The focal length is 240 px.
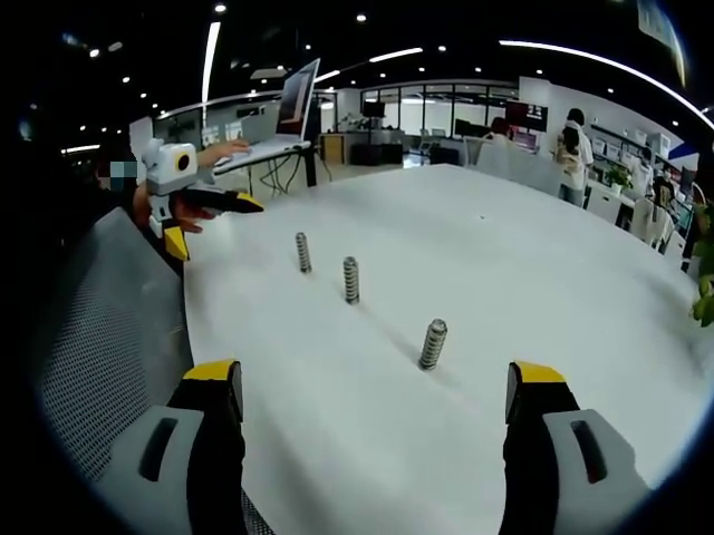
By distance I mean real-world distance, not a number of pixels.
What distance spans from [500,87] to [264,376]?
6001mm

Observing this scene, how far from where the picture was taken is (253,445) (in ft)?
0.43

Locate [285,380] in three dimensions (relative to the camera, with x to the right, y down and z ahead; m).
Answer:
(-0.073, 0.105, 0.188)

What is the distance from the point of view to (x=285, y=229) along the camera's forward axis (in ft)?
1.51

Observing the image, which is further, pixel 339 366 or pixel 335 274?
pixel 335 274

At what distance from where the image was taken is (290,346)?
0.22m

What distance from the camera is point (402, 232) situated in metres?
0.43

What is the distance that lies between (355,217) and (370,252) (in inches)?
5.89

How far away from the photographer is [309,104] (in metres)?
0.50

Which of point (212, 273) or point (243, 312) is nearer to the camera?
point (243, 312)

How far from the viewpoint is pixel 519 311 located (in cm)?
24.9

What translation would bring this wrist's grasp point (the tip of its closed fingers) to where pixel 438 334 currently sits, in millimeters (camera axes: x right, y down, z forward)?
(53, -7, 47)

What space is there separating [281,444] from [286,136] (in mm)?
743

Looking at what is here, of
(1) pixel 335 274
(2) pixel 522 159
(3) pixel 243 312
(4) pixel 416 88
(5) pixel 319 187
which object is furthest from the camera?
(4) pixel 416 88

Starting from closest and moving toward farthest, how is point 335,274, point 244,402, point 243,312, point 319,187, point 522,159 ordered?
point 244,402, point 243,312, point 335,274, point 319,187, point 522,159

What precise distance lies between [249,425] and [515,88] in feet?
19.68

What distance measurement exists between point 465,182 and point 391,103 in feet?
18.98

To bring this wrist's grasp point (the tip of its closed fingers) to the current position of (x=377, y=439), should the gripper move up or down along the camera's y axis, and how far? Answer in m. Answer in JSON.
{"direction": "down", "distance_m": 0.071}

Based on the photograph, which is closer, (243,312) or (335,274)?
(243,312)

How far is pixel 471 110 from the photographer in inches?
164.25

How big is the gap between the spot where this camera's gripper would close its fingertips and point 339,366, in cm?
8.9

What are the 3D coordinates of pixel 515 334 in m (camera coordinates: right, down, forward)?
(0.168, 0.078, 0.219)

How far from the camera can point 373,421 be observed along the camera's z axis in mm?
157

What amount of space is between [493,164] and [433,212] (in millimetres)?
773

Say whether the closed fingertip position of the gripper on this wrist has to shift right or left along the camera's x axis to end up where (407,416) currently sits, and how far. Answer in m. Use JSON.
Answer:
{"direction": "right", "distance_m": 0.029}

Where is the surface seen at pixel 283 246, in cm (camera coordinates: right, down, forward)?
(-14.3, -3.2, 39.5)

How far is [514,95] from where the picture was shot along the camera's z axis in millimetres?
3327
